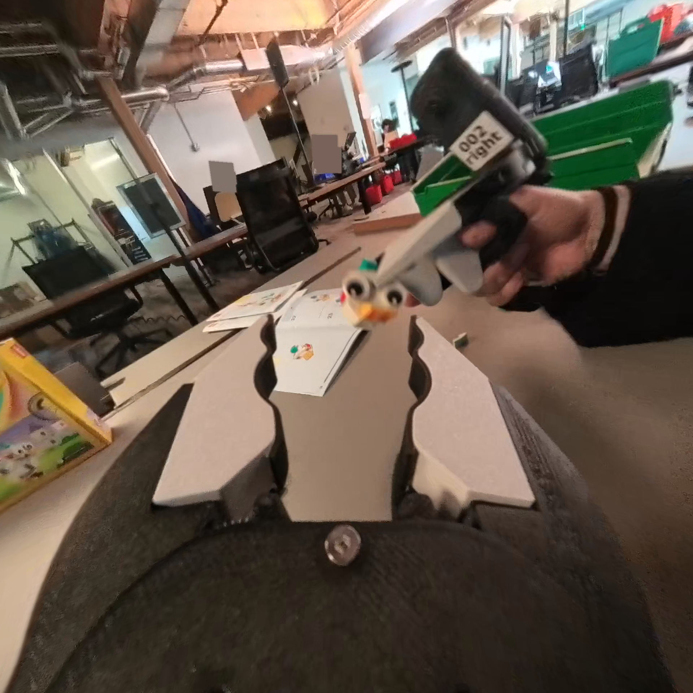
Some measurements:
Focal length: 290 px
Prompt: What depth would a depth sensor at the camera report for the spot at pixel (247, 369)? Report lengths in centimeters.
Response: 9.7

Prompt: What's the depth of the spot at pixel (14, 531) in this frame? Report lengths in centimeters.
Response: 26.8

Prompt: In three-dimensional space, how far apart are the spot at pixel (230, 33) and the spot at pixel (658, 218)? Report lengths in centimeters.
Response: 681.0

